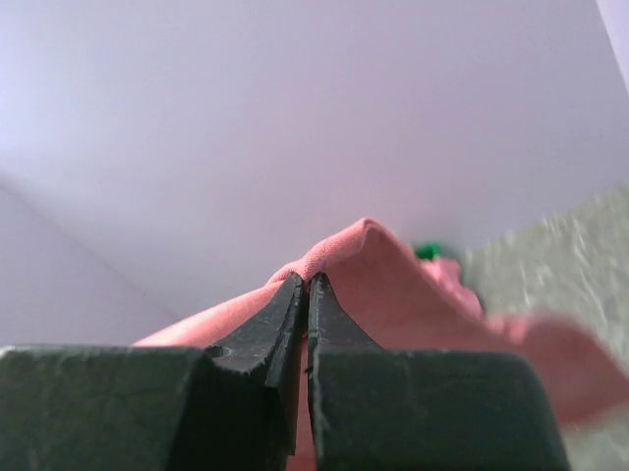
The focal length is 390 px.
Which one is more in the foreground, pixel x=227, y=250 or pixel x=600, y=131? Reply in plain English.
Going with pixel x=600, y=131.
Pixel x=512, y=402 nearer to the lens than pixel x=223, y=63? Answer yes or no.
Yes
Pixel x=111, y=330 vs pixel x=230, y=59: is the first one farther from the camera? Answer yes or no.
Yes
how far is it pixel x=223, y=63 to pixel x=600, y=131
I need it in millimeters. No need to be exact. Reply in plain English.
693 millimeters or so.
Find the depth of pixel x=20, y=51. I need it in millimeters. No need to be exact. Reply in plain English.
Around 735 millimeters.
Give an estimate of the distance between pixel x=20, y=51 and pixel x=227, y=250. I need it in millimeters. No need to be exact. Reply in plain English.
Looks like 571 millimeters.
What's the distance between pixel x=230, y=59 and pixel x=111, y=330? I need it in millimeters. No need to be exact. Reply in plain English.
About 739 millimeters apart.
